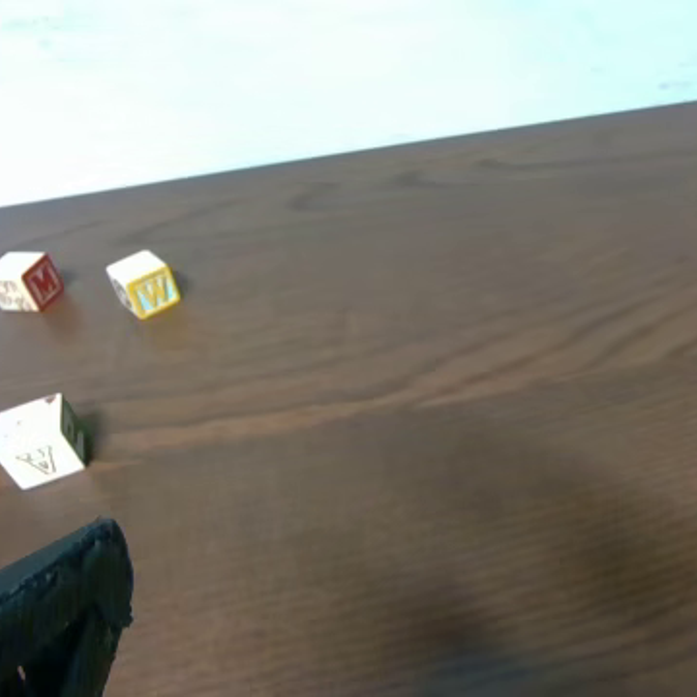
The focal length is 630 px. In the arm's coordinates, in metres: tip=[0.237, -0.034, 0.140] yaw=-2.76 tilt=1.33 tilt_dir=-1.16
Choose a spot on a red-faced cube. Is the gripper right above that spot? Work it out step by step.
Red-faced cube: at (24, 283)
Spot straight below the gripper: below the image
Error right in the image ~ -0.287 m
Error up in the image ~ 0.296 m
Image right, in the arm's axes = (cos(yaw), sin(yaw)) = (cos(-2.76), sin(-2.76)) = (-0.928, -0.372)
Image up, in the arm's axes = (-sin(yaw), cos(yaw)) = (0.372, -0.928)
Move = error right * image right + error up * image up = -0.287 * (-0.928, -0.372) + 0.296 * (0.372, -0.928) = (0.376, -0.168) m
New position = tip + move = (0.237, -0.034) + (0.376, -0.168) = (0.613, -0.202) m
Distance to move = sqrt(0.376**2 + (-0.168)**2) = 0.412 m
Lined up (within 0.02 m)? 0.412 >= 0.02, so no
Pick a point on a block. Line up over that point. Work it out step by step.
Block: at (140, 273)
Spot straight below the gripper: below the image
Error right in the image ~ -0.202 m
Error up in the image ~ 0.290 m
Image right, in the arm's axes = (cos(yaw), sin(yaw)) = (cos(-2.76), sin(-2.76)) = (-0.928, -0.372)
Image up, in the arm's axes = (-sin(yaw), cos(yaw)) = (0.372, -0.928)
Move = error right * image right + error up * image up = -0.202 * (-0.928, -0.372) + 0.290 * (0.372, -0.928) = (0.295, -0.194) m
New position = tip + move = (0.237, -0.034) + (0.295, -0.194) = (0.532, -0.228) m
Distance to move = sqrt(0.295**2 + (-0.194)**2) = 0.353 m
Already lined up (within 0.02 m)? 0.353 >= 0.02, so no
